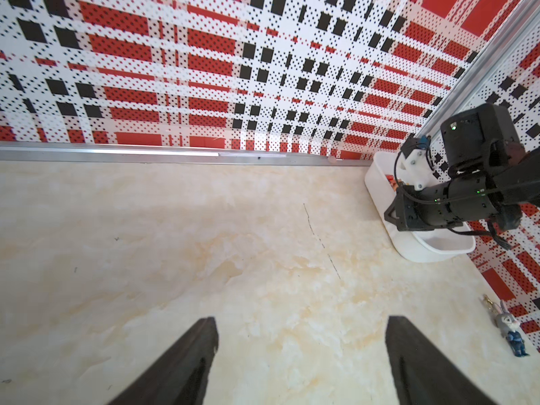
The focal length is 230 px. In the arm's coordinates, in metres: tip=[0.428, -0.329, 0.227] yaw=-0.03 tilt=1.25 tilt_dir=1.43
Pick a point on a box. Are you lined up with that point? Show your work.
Box: at (425, 251)
Spot straight below the gripper: (233, 391)
Gap right in the image ~ 0.298 m
Gap up in the image ~ 0.194 m
Image right, in the arm's axes = (cos(yaw), sin(yaw)) = (cos(-0.03), sin(-0.03)) = (1.000, -0.030)
Image up, in the arm's axes = (-sin(yaw), cos(yaw)) = (0.030, 1.000)
Move = gap right * image right + gap up * image up = 0.298 * (1.000, -0.030) + 0.194 * (0.030, 1.000) = (0.304, 0.185) m
Goal = tip + move = (0.428, -0.329) + (0.304, 0.185) = (0.732, -0.144) m
Length of the move = sqrt(0.304**2 + 0.185**2) = 0.356 m
Lined up (within 0.02 m)? 0.356 >= 0.02, so no
